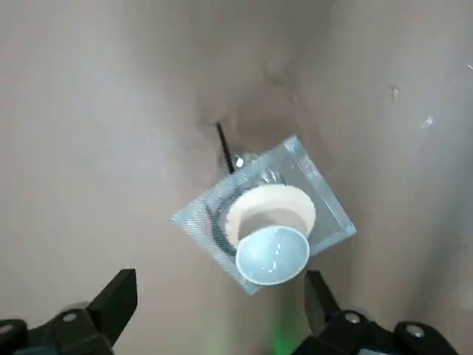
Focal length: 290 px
Q: Which side of the fingers is the white crucible on, and how far over? Answer in inches. Answer in JSON. Use signs: + is right.
A: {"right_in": 1.4}
Q: How much more must the gripper move forward for its fingers to be level with the white crucible? Answer in inches. Answer in JSON.
A: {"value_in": 3.7}
